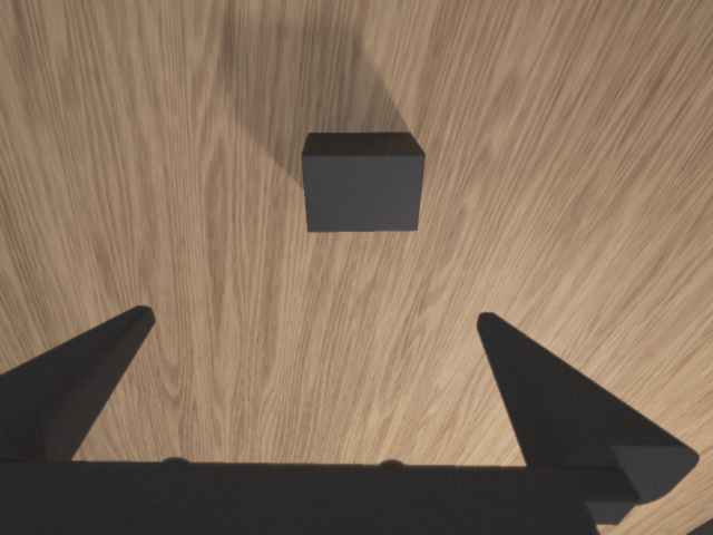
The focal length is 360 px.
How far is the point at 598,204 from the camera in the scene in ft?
0.887

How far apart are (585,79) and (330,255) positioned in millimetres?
206

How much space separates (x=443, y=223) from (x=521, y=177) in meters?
0.063

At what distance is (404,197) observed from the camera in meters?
0.205

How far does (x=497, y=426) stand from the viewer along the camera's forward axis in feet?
1.396

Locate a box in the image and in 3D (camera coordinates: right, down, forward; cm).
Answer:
[362,182], at (0.3, -4.8, 19.9)

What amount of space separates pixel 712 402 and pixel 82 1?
676mm

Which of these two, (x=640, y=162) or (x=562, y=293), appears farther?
(x=562, y=293)

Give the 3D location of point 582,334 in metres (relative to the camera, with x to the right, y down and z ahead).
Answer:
(0.219, 0.065, 0.346)

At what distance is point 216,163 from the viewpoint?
0.242 metres

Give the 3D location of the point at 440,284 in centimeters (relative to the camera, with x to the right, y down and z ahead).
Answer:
(7.2, 1.5, 30.6)

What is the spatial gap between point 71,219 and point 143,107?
106 millimetres

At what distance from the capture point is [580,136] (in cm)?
24.2

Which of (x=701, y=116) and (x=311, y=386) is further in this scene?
(x=311, y=386)

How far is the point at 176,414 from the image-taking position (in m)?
0.389

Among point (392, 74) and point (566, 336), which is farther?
point (566, 336)

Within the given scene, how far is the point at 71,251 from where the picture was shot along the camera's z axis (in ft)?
0.902

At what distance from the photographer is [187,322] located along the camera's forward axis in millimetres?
319
